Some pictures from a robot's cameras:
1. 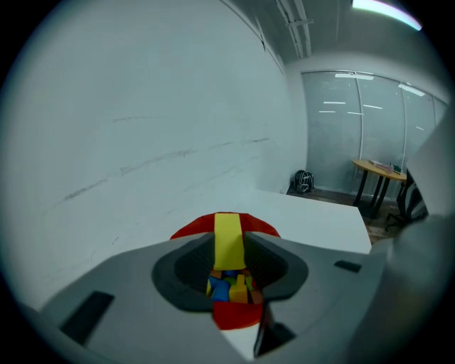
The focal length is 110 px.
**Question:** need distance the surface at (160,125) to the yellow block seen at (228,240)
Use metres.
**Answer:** 0.273 m

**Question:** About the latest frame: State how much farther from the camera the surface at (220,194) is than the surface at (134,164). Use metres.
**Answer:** 0.241 m

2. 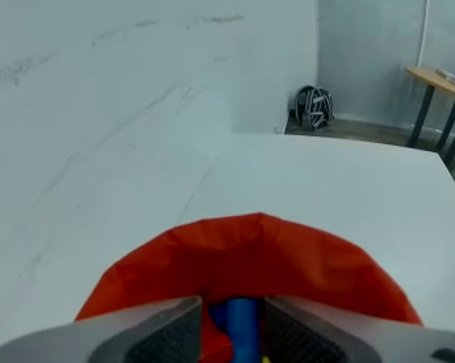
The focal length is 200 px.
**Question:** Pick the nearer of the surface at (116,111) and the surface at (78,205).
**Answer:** the surface at (78,205)

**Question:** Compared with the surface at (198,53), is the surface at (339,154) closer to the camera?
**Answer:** no

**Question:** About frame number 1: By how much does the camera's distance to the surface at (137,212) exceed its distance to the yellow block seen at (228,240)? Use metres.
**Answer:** 0.092 m

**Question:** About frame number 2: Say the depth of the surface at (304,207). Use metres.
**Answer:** 0.344 m

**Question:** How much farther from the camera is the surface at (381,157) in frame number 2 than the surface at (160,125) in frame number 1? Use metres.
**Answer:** 0.204 m

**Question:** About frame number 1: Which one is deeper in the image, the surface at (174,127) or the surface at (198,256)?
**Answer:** the surface at (174,127)

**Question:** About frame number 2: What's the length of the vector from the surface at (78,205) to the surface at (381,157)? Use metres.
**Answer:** 0.585 m

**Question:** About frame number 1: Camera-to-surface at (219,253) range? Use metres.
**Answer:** 0.097 m

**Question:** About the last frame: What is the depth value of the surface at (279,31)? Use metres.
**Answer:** 1.121 m

